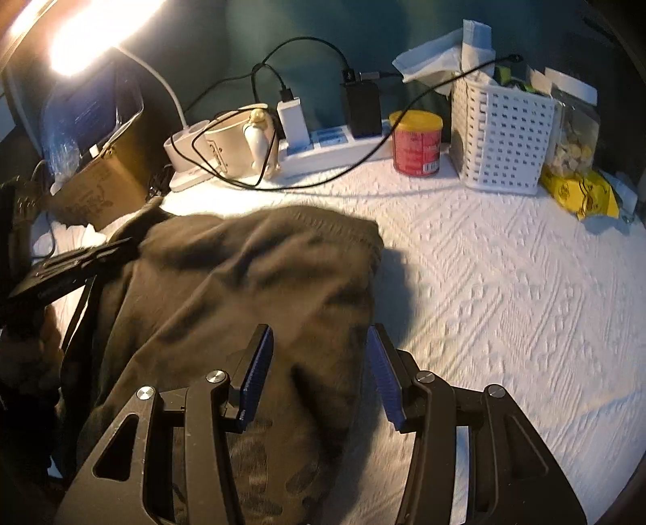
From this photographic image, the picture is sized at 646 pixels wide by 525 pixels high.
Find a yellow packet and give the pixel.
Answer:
(582, 190)

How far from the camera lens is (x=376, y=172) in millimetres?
261

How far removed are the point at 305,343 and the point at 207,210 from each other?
23.1cm

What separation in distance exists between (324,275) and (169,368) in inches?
4.99

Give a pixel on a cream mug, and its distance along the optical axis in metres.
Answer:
[230,145], 0.276 metres

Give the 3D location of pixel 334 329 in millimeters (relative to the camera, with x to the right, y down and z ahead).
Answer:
(8, 36, 133)

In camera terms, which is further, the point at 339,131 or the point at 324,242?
the point at 339,131

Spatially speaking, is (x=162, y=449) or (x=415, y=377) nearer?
(x=162, y=449)

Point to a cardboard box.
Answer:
[101,190]

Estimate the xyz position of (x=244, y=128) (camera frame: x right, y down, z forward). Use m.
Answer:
(-0.089, -0.162, 0.255)

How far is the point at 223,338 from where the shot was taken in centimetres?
14.9

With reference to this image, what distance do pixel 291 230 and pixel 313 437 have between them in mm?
132

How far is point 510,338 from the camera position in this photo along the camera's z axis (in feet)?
0.406

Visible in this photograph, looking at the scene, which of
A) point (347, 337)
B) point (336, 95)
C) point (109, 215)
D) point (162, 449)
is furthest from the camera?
point (109, 215)

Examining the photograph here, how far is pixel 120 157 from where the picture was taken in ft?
0.881

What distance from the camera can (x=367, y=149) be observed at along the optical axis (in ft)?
0.868

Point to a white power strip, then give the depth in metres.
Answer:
(331, 143), 0.271 metres

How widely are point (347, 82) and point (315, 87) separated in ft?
0.152

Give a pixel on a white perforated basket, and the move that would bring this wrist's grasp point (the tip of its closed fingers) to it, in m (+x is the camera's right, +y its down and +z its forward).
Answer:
(503, 137), offset (0.165, -0.151, 0.029)

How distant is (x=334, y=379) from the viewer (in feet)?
0.392

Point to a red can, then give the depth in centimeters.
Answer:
(418,143), 21.2 centimeters

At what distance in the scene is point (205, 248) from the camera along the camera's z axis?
17.8cm

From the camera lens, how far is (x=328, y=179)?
0.850 feet
